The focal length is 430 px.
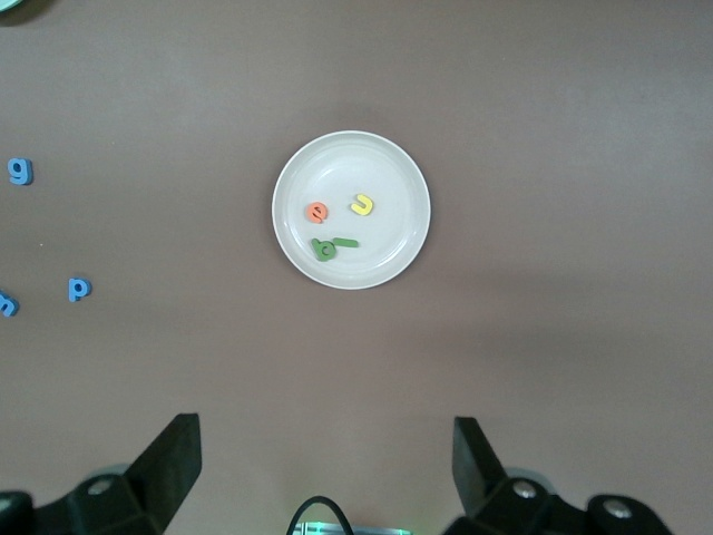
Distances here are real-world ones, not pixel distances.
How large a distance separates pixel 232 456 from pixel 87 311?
297 millimetres

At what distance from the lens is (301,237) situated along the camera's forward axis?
1.858 feet

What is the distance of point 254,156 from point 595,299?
49.4 centimetres

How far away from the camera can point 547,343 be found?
0.601 metres

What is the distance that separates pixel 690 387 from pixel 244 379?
0.640 m

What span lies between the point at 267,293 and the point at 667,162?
549 millimetres

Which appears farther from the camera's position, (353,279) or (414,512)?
(414,512)

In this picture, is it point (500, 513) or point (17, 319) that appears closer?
point (500, 513)

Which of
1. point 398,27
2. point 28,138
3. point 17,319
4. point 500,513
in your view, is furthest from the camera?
point 17,319

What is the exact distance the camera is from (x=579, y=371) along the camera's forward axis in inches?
24.02

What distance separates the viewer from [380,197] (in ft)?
1.818

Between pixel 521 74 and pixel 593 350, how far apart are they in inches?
15.15

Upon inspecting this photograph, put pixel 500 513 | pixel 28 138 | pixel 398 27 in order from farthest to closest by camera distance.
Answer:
1. pixel 28 138
2. pixel 398 27
3. pixel 500 513

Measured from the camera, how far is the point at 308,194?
1.818 ft

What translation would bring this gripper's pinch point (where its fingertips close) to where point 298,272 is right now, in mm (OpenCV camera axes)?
(-72, -55, 421)

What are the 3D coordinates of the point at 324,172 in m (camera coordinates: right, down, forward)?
(-0.044, -0.123, 0.547)

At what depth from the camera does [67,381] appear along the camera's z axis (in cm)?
62.5

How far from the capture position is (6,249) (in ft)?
1.901

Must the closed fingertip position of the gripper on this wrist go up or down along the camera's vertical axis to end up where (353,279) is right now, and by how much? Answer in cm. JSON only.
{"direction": "up", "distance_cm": 4.7}

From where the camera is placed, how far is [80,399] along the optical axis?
0.631 meters

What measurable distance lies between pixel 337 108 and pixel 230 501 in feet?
1.980

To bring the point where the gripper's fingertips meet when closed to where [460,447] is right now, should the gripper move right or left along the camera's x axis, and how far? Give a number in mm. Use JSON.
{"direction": "right", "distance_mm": 43}

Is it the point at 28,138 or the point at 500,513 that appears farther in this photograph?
the point at 28,138

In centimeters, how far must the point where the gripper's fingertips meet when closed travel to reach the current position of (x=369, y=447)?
52.2

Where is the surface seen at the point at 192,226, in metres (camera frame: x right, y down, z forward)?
(-0.222, -0.056, 0.571)

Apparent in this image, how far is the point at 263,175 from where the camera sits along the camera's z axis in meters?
0.555

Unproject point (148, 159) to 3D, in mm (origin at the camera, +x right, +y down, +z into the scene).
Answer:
(-270, -140, 550)
